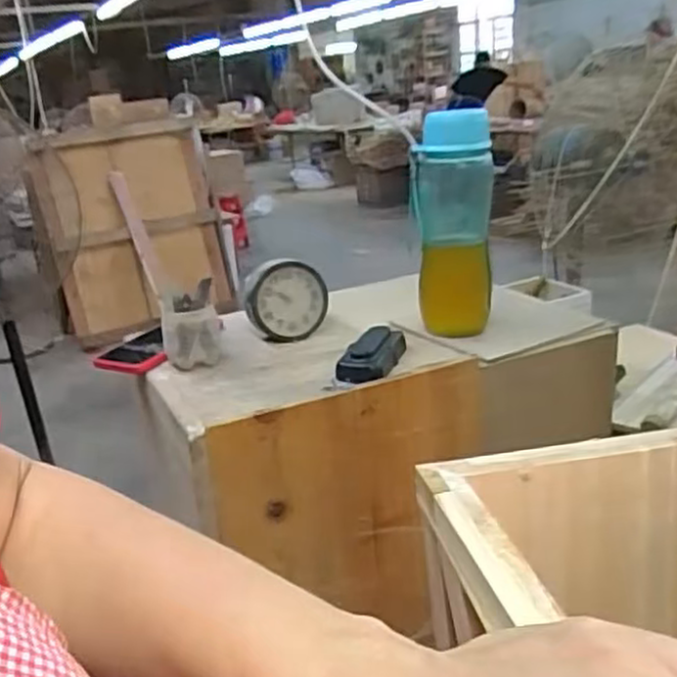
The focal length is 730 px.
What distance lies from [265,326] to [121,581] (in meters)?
0.570

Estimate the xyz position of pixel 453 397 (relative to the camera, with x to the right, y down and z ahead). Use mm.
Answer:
(111, 60, 728)

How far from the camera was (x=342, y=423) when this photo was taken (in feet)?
2.195

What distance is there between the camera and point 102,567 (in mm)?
291

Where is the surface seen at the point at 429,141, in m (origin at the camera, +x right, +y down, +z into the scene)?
(0.089, -0.195, 0.754)

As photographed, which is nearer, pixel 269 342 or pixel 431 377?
pixel 431 377

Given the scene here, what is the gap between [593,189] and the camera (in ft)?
5.424

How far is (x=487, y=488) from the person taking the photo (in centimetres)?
35.8

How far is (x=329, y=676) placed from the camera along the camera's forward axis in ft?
0.724

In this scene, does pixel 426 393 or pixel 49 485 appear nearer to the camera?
pixel 49 485

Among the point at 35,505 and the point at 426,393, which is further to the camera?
the point at 426,393

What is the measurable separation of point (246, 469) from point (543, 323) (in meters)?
0.364

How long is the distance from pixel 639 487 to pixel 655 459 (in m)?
0.016

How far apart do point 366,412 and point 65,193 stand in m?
2.404

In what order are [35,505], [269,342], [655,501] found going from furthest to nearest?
[269,342]
[655,501]
[35,505]

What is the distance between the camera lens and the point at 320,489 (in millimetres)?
703

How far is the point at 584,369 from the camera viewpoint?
2.535ft

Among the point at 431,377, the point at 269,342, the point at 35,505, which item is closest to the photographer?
the point at 35,505

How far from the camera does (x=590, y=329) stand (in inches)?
31.40

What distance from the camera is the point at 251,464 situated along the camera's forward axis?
67.1 cm

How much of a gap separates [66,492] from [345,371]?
0.413 metres

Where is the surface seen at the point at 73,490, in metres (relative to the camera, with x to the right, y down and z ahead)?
(-0.124, 0.071, 0.329)

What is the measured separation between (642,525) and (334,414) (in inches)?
12.76
